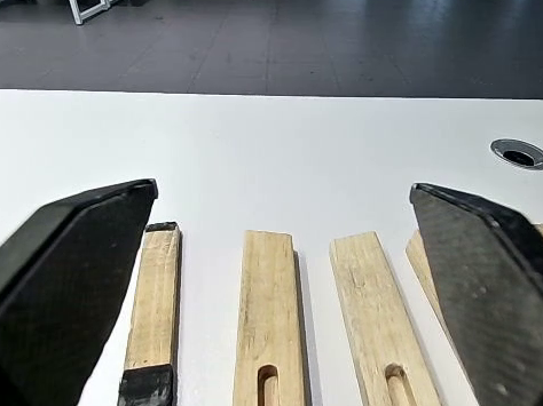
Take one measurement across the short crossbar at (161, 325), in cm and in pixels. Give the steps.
True span ≈ 2.7 cm
Opposite edges: (130, 324), (178, 327)
Span in the image = √((178 - 130)² + (327 - 324)²) = 48 px
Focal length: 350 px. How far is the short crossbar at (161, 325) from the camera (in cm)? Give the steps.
Depth = focal length · true span / span in the image = 350 · 2.7 / 48 = 19.7 cm
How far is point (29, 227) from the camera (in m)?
0.062
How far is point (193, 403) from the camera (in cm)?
18.3
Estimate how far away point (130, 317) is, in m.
0.219
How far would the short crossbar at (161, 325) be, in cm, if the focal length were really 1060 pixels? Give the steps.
Depth = focal length · true span / span in the image = 1060 · 2.7 / 48 = 59.6 cm
